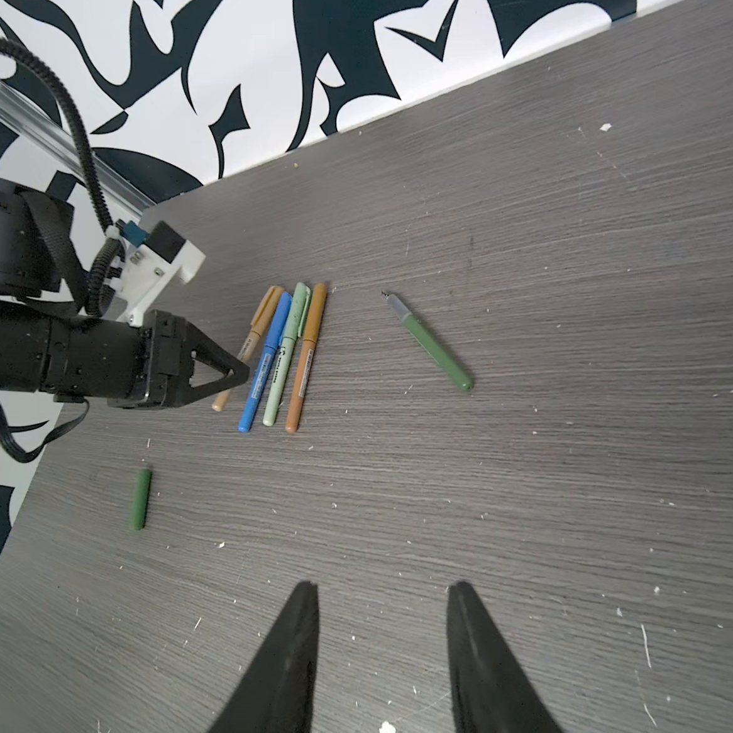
### Hit the dark green cap at pixel (x=142, y=500) sideways toward the nearest side edge of the frame. Which way is that, left or right?
left

### If this photo were printed as a transparency, would the dark green cap at pixel (x=142, y=500) appear on the left or right when viewed face-down?
right

